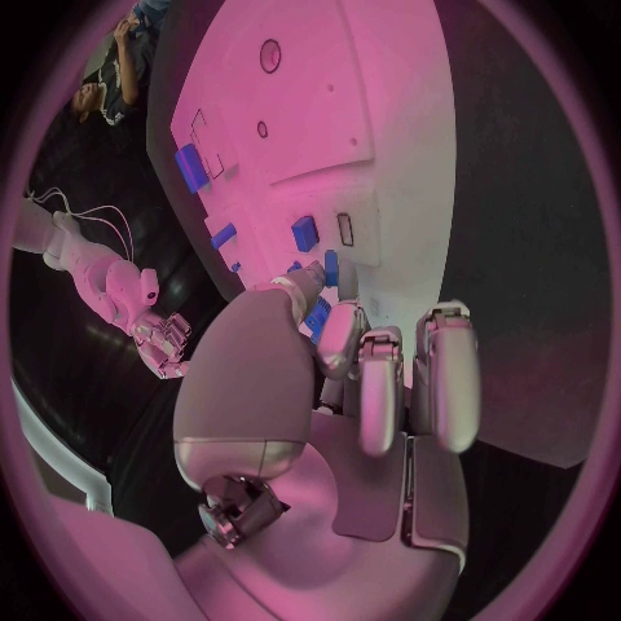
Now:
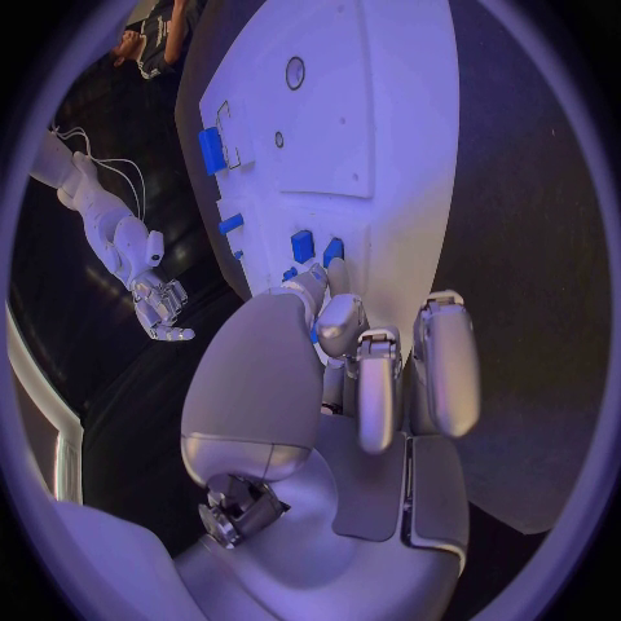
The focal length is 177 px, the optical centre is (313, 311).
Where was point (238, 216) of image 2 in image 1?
[229, 226]
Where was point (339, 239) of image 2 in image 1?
[345, 214]
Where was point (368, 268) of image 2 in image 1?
[379, 237]
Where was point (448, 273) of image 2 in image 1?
[464, 220]
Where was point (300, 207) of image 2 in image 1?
[296, 193]
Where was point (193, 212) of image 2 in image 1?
[182, 242]
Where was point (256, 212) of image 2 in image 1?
[248, 216]
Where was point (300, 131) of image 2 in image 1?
[284, 112]
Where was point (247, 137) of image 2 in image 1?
[227, 140]
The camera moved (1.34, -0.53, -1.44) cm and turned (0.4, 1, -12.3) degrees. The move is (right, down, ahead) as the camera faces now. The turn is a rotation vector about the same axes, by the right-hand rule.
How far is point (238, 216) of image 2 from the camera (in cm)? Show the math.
In image 1: (229, 226)
Lens distortion: too large to triangulate
Depth by eye ≈ 24.8 cm
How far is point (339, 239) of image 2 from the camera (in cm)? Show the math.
In image 1: (345, 214)
Lens distortion: too large to triangulate
Depth by eye ≈ 15.5 cm
